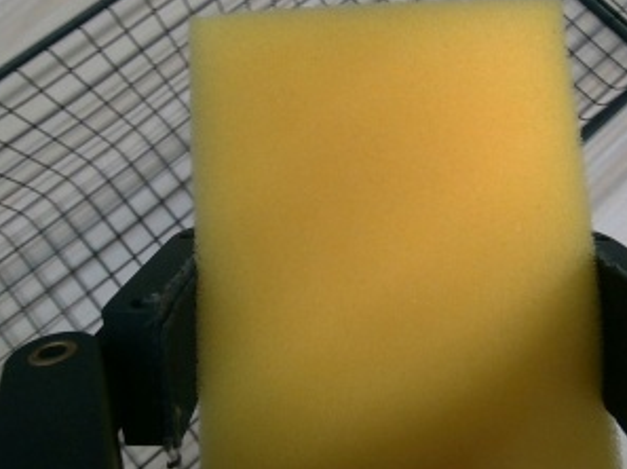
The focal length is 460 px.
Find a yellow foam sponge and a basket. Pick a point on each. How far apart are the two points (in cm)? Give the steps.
Yellow foam sponge: at (397, 307), depth ≈ 7.5 cm
Basket: at (45, 163), depth ≈ 22.7 cm
Gap across the image ≈ 16.4 cm
Depth gap = 22.7 - 7.5 = 15.2 cm
Straight-line distance = √(gap across the image² + depth gap²) = √(16.4² + 15.2²) = 22.4 cm
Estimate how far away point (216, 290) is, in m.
0.077
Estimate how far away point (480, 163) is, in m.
0.077
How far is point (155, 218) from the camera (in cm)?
22.1
